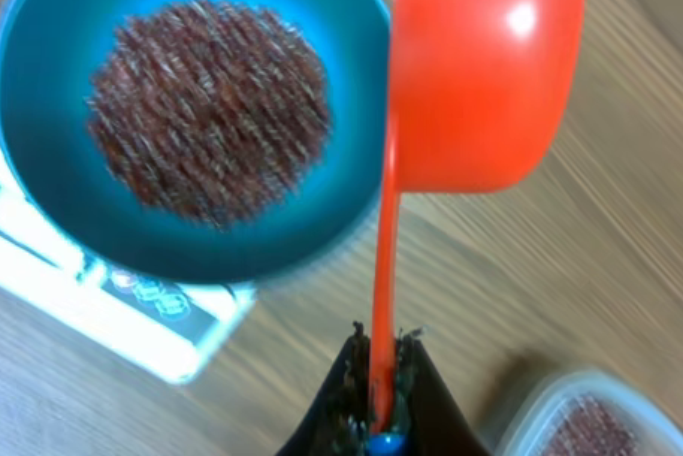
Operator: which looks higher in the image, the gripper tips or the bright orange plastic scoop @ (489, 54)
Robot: The bright orange plastic scoop @ (489, 54)
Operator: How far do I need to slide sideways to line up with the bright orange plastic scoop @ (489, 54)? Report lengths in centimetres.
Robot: Right: 1.7 cm
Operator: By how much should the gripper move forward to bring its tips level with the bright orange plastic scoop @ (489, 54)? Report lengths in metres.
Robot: 0.019 m
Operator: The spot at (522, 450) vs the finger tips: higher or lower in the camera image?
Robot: Lower
